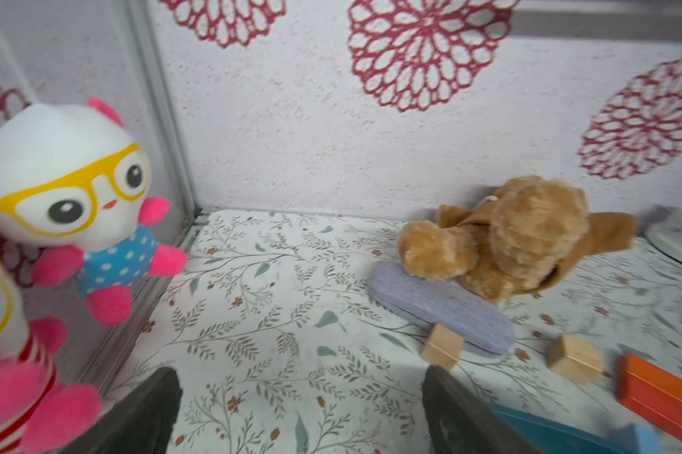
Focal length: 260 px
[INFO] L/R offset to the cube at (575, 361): right 26.1 centimeters
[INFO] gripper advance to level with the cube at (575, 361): 11.0 centimeters
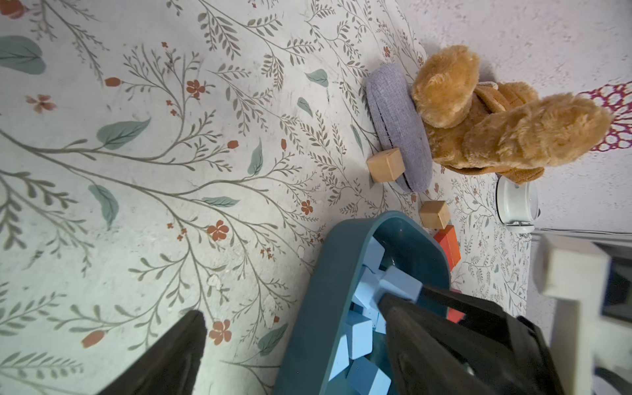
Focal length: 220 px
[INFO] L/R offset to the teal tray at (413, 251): right 13.3 centimeters
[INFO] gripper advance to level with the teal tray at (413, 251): 14.2 centimeters
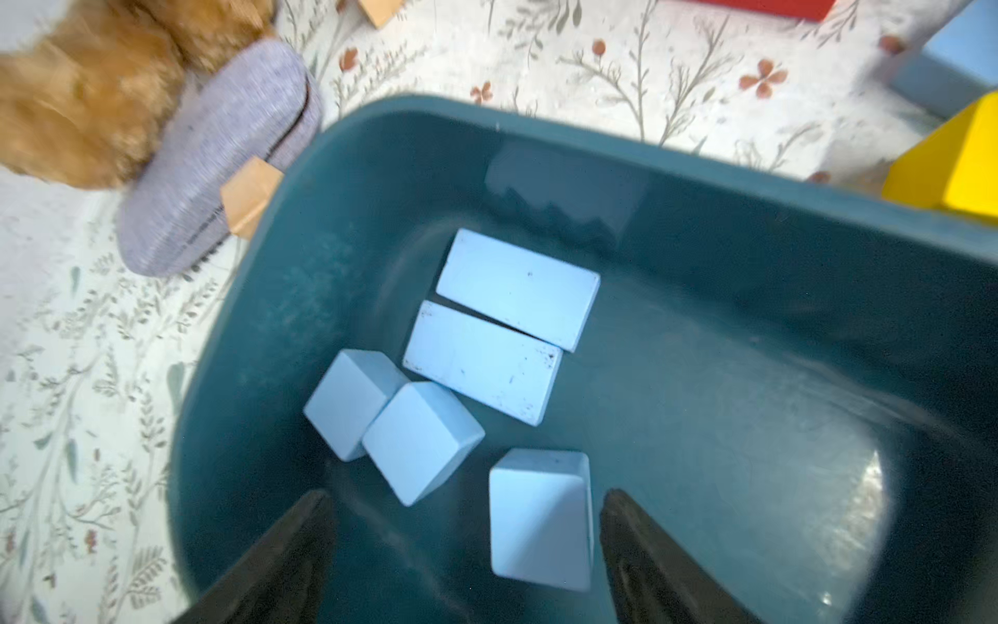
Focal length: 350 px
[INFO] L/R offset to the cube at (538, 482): right 1.8 centimeters
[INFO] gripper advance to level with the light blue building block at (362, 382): 4.2 centimeters
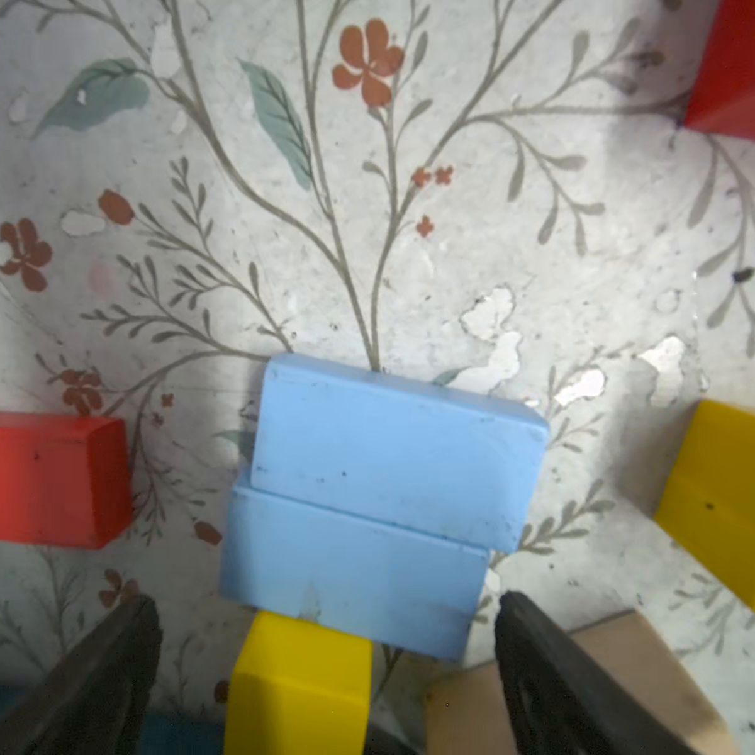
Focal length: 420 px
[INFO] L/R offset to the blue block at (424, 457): right 1.8 centimeters
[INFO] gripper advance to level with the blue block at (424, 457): 1.0 centimeters
